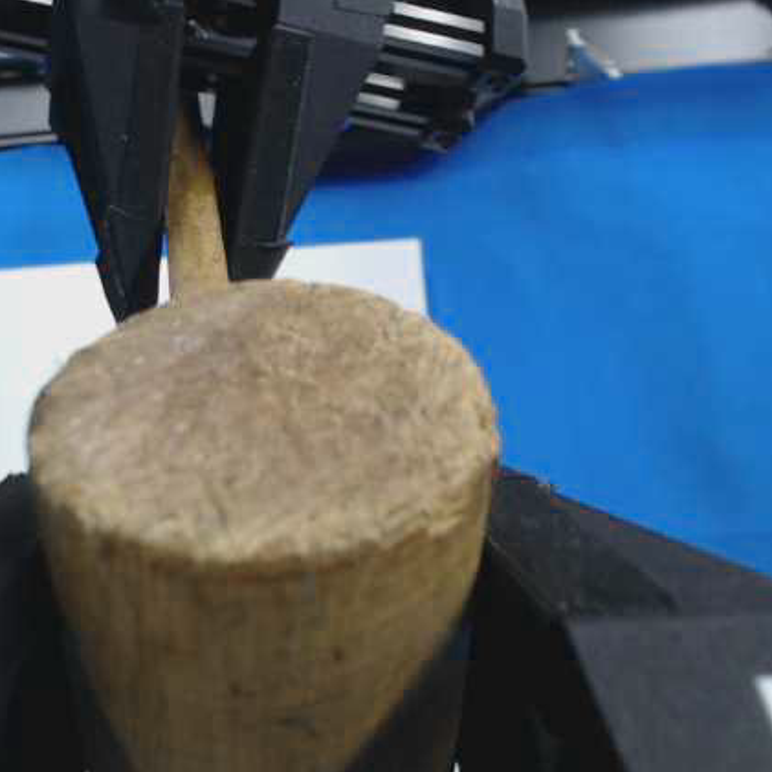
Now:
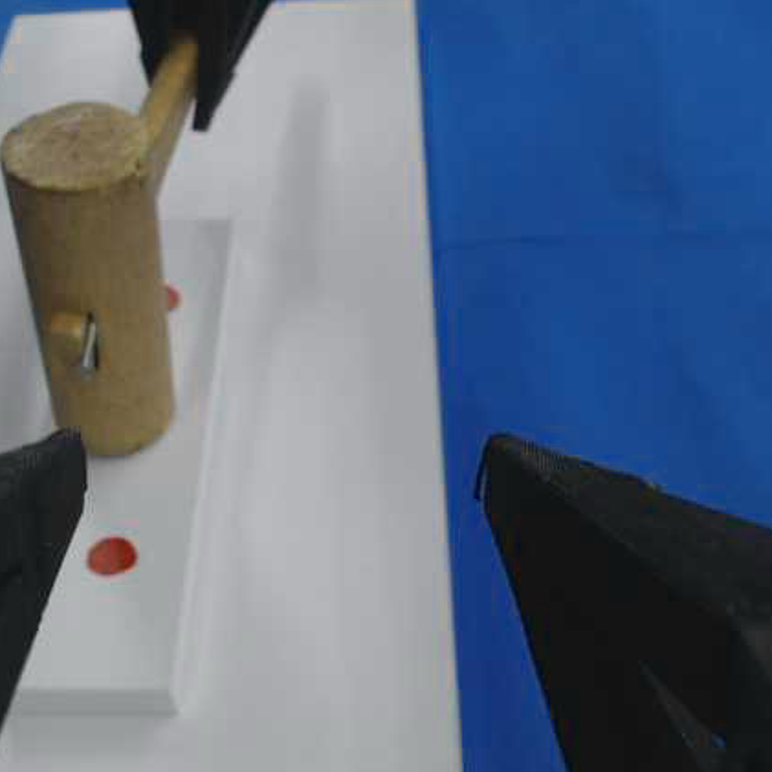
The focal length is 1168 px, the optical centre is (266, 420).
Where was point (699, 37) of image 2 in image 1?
[748, 277]
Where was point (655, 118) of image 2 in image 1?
[709, 379]
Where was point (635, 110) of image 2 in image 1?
[685, 370]
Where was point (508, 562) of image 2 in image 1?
on the gripper
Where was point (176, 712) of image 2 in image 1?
out of view
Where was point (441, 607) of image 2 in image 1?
out of view
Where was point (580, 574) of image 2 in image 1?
on the gripper
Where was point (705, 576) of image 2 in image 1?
on the gripper
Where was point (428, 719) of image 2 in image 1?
out of view
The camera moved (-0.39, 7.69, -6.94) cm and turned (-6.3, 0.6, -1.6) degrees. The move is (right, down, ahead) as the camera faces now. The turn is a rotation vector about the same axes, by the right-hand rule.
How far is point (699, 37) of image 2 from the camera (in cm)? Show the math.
Match in image 1: (748, 277)
Lens distortion: small
Corrected for the turn = (748, 277) rotated by (6.3, -0.6, 1.6) degrees = (748, 159)
Parallax in y = 159 − 37 = 122 px
Pixels from centre = 159 − 420 = -261 px
Depth = (focal length × move down − pixels from centre × move ahead) ÷ parallax = (1168 × 7.69 − (-261) × (-6.94)) ÷ 122 = (8981.92 − 1811.34) ÷ 122 = 7170.58 ÷ 122 = 58.8 cm
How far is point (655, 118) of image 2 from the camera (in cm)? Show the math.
Match in image 1: (709, 379)
Lens distortion: small
Corrected for the turn = (709, 379) rotated by (6.3, -0.6, 1.6) degrees = (702, 262)
Parallax in y = 262 − 118 = 144 px
Pixels from centre = 262 − 420 = -158 px
Depth = (focal length × move down − pixels from centre × move ahead) ÷ parallax = (1168 × 7.69 − (-158) × (-6.94)) ÷ 144 = (8981.92 − 1096.52) ÷ 144 = 7885.4 ÷ 144 = 54.8 cm
